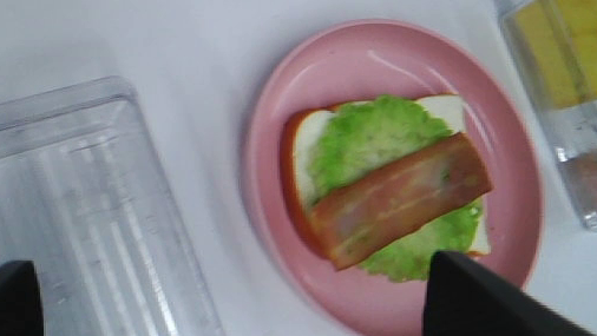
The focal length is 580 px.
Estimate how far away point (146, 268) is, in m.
0.333
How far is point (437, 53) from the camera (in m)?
0.398
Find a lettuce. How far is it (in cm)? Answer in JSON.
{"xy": [367, 134], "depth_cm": 36.4}
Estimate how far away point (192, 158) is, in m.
0.354
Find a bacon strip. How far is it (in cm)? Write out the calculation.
Position in the image: (372, 211)
Opposite edges: (382, 168), (415, 229)
Size in pixels = √((415 - 382)² + (229 - 168)²) = 69 px
Real size ≈ 4.3 cm
Depth = focal length × real size / size in pixels = 580 × 4.3 / 69 = 36.1 cm
